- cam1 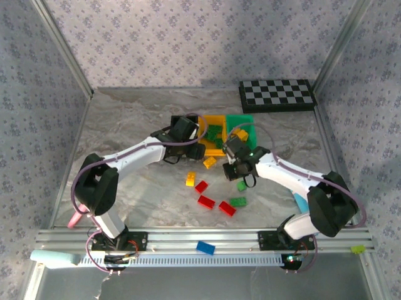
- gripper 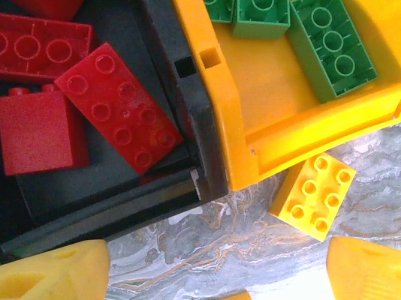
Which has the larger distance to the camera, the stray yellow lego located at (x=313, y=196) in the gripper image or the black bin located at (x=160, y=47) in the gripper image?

Ranking the stray yellow lego located at (x=313, y=196) in the gripper image and the black bin located at (x=160, y=47) in the gripper image by depth, the farther comes out as the stray yellow lego.

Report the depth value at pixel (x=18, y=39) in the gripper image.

The scene depth at pixel (x=18, y=39) in the gripper image is 0.16 m.

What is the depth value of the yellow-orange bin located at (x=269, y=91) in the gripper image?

The range from the camera to the yellow-orange bin located at (x=269, y=91) in the gripper image is 0.19 m.

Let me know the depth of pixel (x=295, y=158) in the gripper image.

The estimated depth of pixel (x=295, y=158) in the gripper image from the camera is 0.15 m.

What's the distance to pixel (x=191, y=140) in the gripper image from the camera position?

From the look of it, pixel (x=191, y=140) in the gripper image is 0.13 m from the camera.

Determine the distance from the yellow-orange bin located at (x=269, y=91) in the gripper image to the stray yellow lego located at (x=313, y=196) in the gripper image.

distance from the yellow-orange bin located at (x=269, y=91) in the gripper image to the stray yellow lego located at (x=313, y=196) in the gripper image is roughly 0.07 m

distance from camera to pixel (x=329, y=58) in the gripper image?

Along the camera's viewing axis, pixel (x=329, y=58) in the gripper image is 0.18 m out.

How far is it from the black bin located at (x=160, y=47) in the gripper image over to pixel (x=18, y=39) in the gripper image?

The actual distance between the black bin located at (x=160, y=47) in the gripper image and pixel (x=18, y=39) in the gripper image is close to 0.09 m.

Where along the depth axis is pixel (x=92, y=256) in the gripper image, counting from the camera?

Relative to the camera, pixel (x=92, y=256) in the gripper image sits at a depth of 0.08 m.

